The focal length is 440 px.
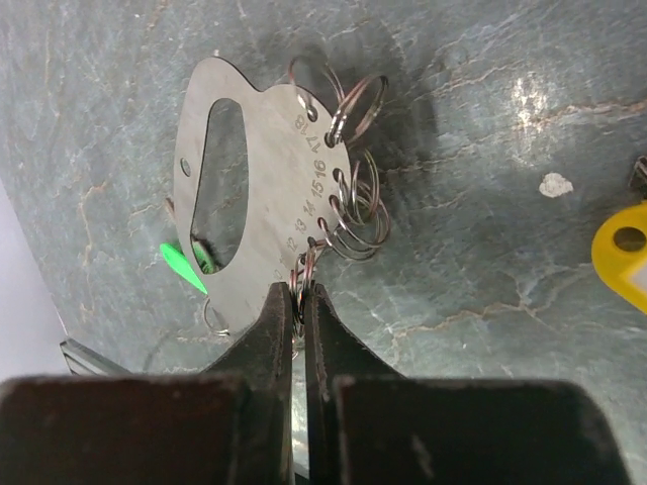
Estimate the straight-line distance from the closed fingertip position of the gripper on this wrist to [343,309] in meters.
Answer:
0.034

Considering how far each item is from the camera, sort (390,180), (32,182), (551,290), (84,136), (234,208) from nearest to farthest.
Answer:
(551,290), (390,180), (234,208), (84,136), (32,182)

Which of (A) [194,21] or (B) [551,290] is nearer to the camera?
(B) [551,290]

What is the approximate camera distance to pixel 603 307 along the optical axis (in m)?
0.111

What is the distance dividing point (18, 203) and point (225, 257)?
0.440 metres

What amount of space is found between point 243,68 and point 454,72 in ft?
0.286

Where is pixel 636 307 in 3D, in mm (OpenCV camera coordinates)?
(71, 15, 100)

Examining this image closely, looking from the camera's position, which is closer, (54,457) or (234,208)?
(54,457)

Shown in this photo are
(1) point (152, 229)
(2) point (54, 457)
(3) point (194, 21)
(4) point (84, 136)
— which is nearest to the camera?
(2) point (54, 457)

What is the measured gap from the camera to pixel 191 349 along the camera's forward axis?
11.78 inches

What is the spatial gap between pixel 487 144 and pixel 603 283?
45mm

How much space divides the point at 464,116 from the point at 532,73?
0.019 m

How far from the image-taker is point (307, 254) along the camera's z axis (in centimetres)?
13.5

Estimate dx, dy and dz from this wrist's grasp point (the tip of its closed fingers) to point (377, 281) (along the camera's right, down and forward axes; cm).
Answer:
(2.7, -0.4, 1.0)

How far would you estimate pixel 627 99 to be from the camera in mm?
94

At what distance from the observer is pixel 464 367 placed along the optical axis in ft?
0.480

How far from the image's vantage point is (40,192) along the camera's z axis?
1.396 ft

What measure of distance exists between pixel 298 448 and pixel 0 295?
2.205ft

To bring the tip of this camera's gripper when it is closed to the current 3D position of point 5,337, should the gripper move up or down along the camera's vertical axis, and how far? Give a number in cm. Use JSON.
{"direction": "down", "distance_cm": 11.7}

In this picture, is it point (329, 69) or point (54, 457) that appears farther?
point (329, 69)

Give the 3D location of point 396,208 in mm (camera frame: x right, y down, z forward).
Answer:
(24, -11, 142)

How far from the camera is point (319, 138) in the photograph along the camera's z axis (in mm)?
112

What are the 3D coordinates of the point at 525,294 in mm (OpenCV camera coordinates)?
(56, 15, 124)

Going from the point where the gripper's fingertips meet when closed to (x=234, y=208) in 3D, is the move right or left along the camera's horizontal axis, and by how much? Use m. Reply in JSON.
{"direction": "left", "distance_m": 0.034}

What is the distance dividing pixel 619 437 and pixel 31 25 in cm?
39.4

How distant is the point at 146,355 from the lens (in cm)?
37.3

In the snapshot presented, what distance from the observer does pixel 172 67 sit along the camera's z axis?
20.0cm
